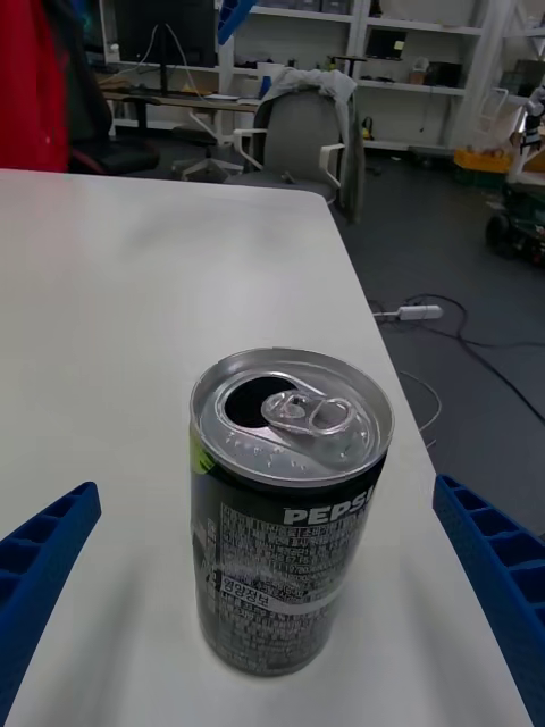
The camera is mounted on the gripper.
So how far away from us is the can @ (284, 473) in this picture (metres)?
0.099 m
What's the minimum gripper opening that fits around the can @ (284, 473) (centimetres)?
4.8 cm
